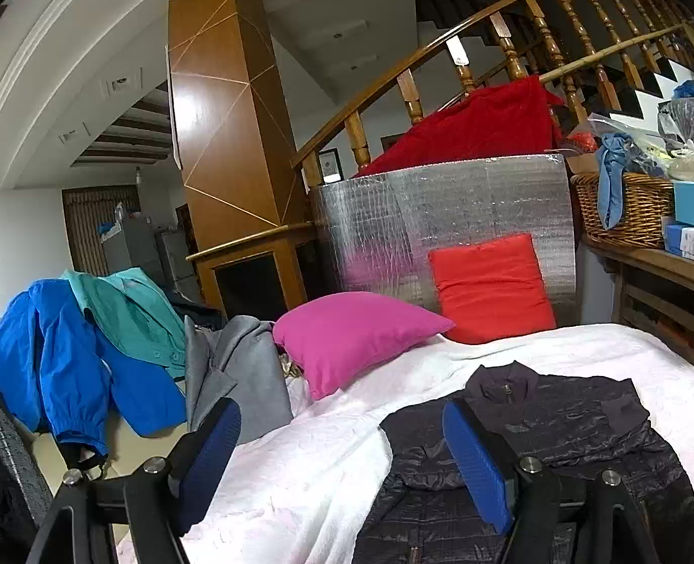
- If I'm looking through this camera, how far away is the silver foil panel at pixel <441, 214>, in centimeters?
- 112.3 centimeters
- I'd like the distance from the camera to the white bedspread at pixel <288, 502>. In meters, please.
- 0.416 meters
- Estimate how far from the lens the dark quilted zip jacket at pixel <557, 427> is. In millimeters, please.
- 382 millimeters
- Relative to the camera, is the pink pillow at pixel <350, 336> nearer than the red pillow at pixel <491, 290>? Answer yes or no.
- Yes
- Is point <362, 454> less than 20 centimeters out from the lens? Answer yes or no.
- No
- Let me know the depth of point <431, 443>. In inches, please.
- 17.7 inches
